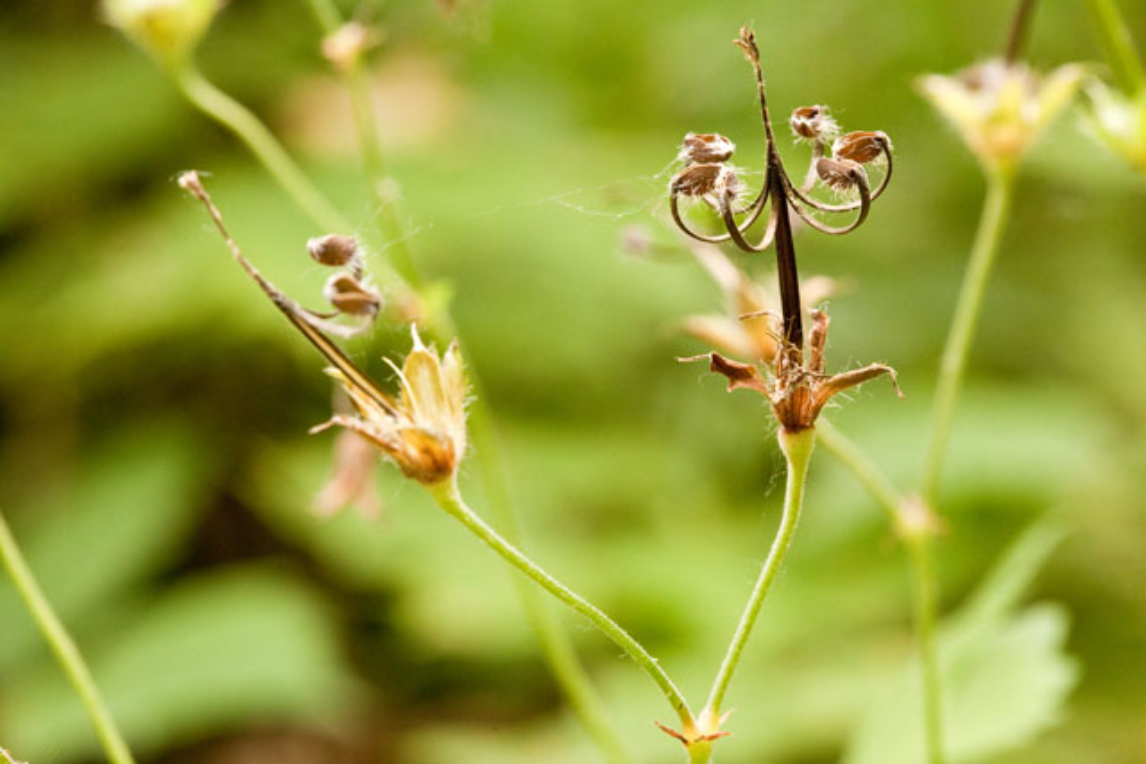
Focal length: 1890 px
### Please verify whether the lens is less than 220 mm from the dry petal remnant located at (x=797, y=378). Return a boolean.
True

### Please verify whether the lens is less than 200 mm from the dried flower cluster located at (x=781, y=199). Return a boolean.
True

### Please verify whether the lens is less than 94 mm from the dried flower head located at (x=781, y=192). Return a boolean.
False

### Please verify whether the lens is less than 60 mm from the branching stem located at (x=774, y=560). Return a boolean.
False

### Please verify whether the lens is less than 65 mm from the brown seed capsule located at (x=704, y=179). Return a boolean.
False

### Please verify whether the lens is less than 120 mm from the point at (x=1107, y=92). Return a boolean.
False

